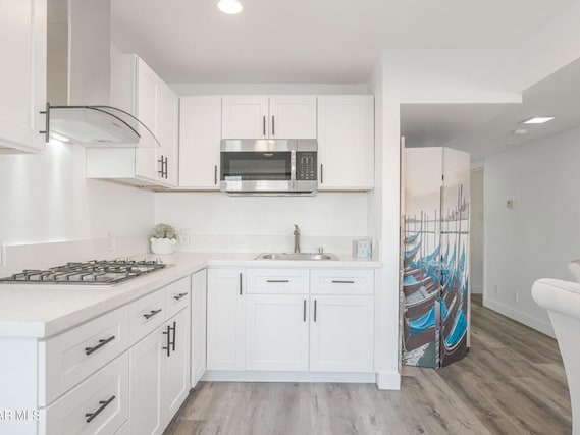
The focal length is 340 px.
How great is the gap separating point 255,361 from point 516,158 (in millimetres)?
3883

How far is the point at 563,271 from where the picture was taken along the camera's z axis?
345 cm

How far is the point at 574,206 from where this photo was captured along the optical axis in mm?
3348

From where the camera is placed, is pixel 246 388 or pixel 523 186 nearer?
pixel 246 388

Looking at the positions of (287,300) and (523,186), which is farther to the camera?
(523,186)

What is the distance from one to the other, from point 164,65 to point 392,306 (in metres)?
2.58

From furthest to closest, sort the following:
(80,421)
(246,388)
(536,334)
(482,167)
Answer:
(482,167), (536,334), (246,388), (80,421)

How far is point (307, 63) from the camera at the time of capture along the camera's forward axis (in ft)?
8.81

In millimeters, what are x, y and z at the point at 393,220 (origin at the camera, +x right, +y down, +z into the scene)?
(755, 22, 2492)

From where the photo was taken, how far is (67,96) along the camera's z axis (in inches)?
59.7

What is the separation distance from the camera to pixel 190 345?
218 cm

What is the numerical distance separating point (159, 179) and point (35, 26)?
51.0 inches

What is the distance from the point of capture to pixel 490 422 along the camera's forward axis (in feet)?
6.69

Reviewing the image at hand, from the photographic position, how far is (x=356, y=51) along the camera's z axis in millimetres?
2495

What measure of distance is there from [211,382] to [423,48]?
2876mm

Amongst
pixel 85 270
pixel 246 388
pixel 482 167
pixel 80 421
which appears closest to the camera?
pixel 80 421

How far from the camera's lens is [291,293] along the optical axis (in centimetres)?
248

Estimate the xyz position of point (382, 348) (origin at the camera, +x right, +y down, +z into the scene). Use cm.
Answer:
(66, 94, 246)

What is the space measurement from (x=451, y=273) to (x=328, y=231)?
1.08 m

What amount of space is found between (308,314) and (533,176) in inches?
127

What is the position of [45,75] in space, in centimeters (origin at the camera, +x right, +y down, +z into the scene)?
(-93, -54, 131)

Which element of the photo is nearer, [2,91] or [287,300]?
[2,91]

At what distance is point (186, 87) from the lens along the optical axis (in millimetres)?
3114
